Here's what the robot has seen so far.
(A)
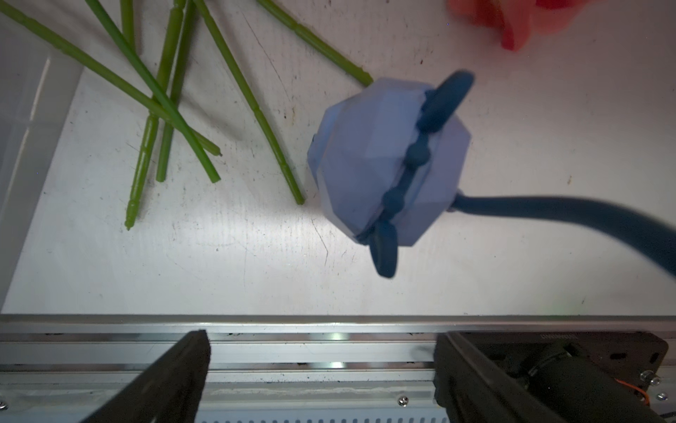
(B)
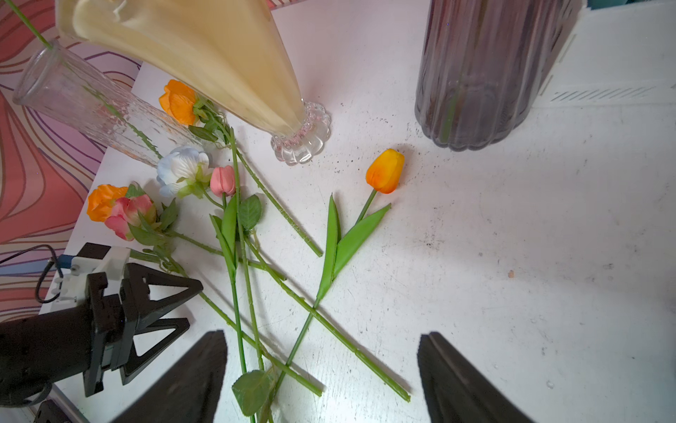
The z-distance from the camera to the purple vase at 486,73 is 0.173 metres.
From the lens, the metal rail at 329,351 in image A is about 0.210 metres away.
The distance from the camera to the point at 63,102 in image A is 0.150 metres.
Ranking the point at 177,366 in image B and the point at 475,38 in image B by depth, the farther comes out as the point at 475,38 in image B.
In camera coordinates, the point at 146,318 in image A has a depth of 0.196 metres.
